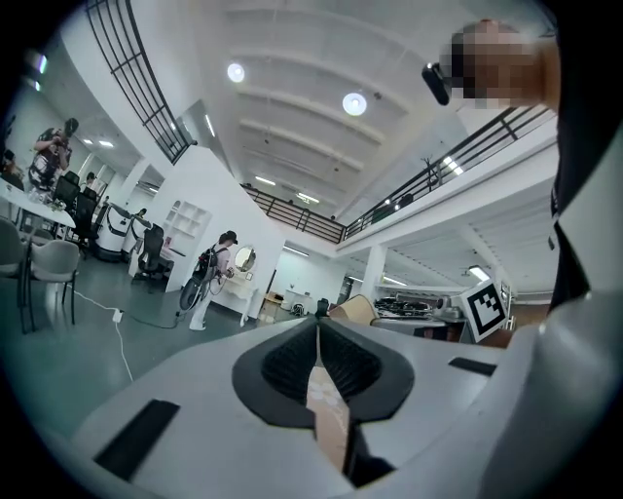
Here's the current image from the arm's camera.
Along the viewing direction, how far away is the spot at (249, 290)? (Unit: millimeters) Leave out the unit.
2616
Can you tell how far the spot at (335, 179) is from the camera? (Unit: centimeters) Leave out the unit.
665.0
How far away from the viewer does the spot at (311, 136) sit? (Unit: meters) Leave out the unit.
5.029
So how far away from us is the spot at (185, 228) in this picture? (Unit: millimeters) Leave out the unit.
2712
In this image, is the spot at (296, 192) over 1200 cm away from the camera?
no
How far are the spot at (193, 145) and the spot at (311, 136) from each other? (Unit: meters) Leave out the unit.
4.249
